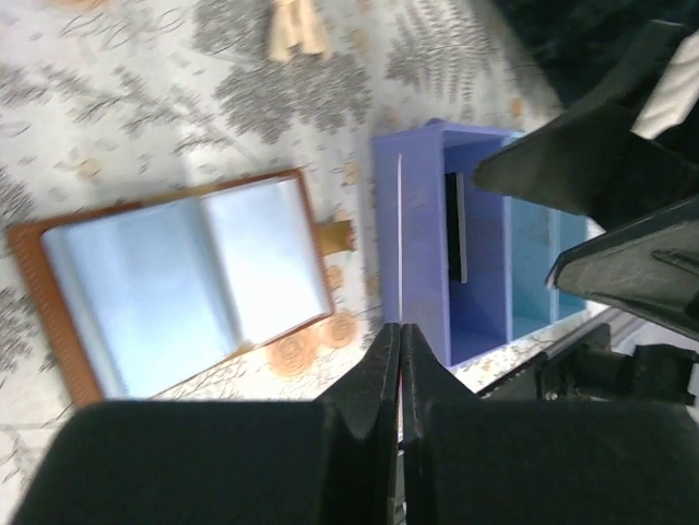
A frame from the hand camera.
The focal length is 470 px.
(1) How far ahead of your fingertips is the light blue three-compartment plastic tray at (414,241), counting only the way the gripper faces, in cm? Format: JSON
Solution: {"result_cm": 14.9}
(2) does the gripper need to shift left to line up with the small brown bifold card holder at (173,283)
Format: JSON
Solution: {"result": true}
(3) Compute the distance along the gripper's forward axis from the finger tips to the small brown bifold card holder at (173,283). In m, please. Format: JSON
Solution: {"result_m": 0.073}
